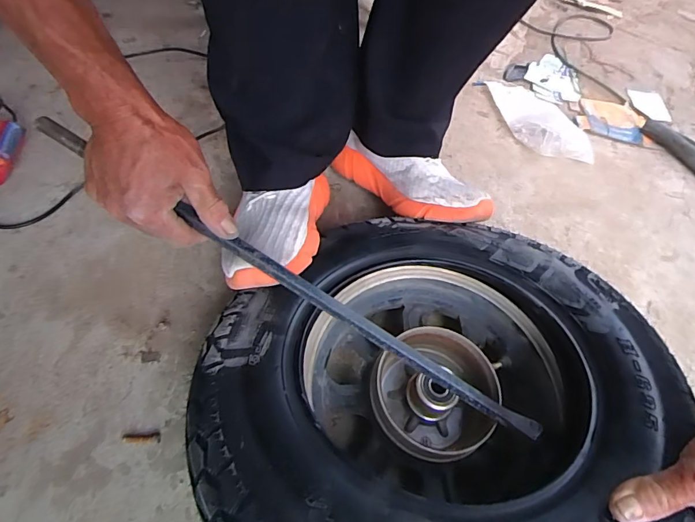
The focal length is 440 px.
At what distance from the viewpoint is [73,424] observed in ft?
1.478

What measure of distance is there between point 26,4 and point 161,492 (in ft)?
1.347

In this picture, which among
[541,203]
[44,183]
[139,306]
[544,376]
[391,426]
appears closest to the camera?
[391,426]

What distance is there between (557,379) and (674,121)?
802mm

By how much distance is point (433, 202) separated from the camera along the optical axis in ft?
1.738

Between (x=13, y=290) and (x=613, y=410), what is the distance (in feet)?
2.117

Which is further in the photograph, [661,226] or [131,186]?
[661,226]

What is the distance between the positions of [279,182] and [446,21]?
0.225 metres

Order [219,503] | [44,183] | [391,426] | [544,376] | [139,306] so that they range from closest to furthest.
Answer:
[219,503] < [391,426] < [544,376] < [139,306] < [44,183]

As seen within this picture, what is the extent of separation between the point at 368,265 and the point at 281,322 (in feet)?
0.384

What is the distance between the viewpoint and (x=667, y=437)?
340mm

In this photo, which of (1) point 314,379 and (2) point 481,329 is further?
(2) point 481,329

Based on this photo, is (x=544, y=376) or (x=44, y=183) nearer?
(x=544, y=376)

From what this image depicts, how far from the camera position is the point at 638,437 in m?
0.344

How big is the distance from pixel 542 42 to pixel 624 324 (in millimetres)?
846

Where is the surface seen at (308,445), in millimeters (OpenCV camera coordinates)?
(-29, 139, 333)

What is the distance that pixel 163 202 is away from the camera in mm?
346

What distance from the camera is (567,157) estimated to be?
2.547 ft

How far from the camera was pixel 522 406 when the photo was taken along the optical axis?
1.537ft

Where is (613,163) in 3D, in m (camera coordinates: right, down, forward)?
(0.492, -0.181, 0.812)

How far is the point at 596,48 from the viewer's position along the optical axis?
1046 mm

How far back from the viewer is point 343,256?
0.489 meters

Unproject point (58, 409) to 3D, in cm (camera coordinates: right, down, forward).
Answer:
(-30.2, 15.5, 45.8)
